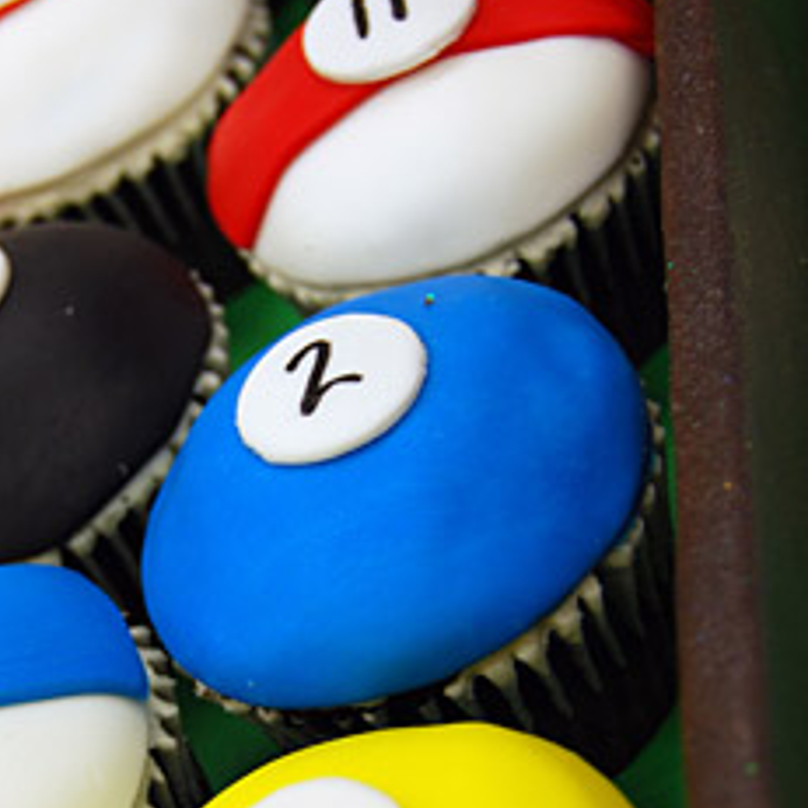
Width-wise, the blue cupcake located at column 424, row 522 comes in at 66 millimeters.
